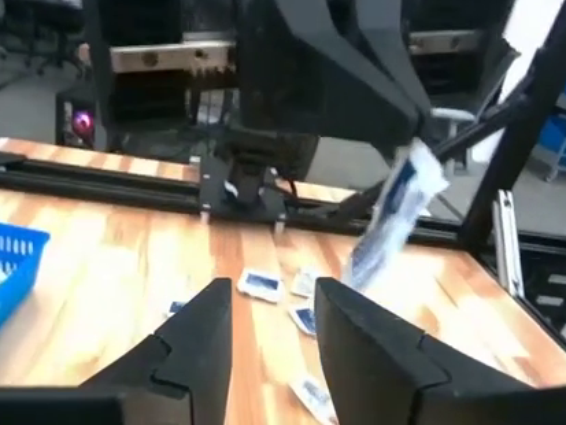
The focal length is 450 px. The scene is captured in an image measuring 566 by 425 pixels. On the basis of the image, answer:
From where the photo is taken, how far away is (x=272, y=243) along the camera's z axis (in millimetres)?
597

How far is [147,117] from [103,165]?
0.557 meters

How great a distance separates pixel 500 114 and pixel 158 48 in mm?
565

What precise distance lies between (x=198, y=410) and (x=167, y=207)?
22.39 inches

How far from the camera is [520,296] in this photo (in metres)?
0.619

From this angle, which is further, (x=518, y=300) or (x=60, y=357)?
(x=518, y=300)

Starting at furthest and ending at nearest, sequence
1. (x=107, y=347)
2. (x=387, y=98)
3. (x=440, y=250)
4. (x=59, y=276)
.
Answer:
(x=440, y=250) → (x=59, y=276) → (x=107, y=347) → (x=387, y=98)

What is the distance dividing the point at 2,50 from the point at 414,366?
5292mm

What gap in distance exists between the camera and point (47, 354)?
0.341 meters

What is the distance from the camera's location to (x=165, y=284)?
46.1 cm

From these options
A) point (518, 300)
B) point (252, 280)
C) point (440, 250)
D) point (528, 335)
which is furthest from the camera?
point (440, 250)

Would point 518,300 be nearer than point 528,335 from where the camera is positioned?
No

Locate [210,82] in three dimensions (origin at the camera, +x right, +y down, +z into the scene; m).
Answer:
(-0.032, -0.055, 0.189)

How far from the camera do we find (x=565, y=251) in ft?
2.479

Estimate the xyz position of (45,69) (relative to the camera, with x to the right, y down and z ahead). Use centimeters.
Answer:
(-259.3, -156.8, 461.8)

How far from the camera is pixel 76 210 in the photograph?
0.554m

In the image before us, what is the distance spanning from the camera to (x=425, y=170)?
132mm

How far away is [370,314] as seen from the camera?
0.277 feet

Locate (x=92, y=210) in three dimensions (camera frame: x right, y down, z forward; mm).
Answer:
(-253, -3, 564)

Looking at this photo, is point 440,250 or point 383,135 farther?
point 440,250

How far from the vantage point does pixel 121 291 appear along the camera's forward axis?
43.5cm

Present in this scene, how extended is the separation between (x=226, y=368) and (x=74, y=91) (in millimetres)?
2569

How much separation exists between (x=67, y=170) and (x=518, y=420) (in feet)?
2.188
